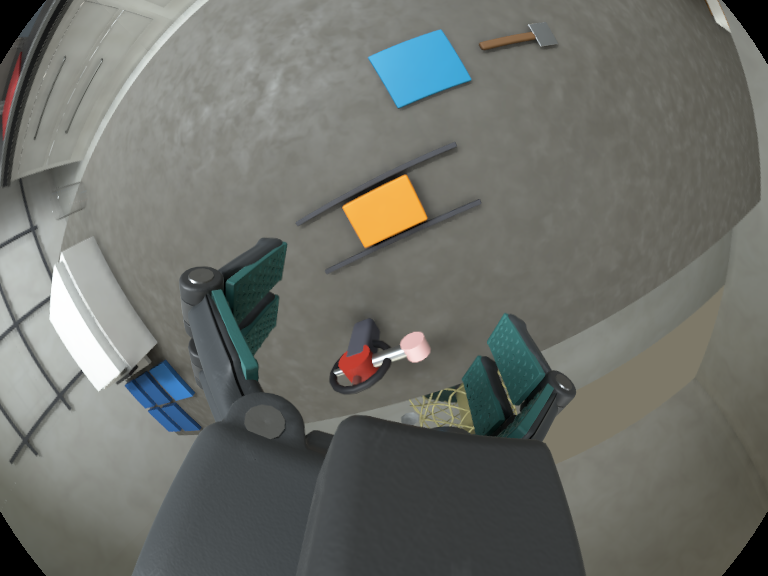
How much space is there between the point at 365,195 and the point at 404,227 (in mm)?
90

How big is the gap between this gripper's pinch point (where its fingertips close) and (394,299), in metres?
0.442

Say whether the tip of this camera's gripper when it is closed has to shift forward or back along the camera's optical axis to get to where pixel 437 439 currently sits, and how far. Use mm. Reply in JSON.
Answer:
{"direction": "back", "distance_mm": 108}

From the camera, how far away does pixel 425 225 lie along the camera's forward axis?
0.487 m

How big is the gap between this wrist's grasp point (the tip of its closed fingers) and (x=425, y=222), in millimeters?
387

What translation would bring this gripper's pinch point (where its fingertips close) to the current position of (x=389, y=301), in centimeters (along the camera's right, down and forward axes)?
(1.1, 1.3, 44.4)

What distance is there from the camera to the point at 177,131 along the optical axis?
1.357 ft

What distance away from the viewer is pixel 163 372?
2.506 feet

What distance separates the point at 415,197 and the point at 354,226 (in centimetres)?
12.2

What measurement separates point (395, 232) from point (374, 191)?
0.084 metres

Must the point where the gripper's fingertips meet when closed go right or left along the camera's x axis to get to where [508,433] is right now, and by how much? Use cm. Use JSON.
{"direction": "right", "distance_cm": 3.7}

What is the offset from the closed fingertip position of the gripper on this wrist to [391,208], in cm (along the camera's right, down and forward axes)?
(1.2, -15.7, 32.3)

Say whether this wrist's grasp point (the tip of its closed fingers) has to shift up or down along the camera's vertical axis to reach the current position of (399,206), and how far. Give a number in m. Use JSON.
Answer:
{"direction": "up", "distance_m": 0.160}

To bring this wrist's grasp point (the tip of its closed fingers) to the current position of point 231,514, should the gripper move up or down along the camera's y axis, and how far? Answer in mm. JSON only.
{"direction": "down", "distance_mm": 17}

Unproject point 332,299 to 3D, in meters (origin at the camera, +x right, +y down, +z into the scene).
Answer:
(-0.114, 0.025, 0.586)

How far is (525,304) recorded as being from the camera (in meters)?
0.563

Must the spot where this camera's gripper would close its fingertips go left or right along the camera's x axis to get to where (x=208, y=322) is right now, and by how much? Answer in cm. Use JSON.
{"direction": "left", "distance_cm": 5.0}

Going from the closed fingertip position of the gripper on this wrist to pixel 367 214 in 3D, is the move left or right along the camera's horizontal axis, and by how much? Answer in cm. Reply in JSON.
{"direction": "left", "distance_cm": 3.0}

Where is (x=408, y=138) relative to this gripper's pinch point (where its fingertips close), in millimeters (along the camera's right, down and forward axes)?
(43, -284, 292)

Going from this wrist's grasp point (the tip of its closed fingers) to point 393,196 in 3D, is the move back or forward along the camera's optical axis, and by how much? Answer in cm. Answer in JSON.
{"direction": "forward", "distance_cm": 31.4}
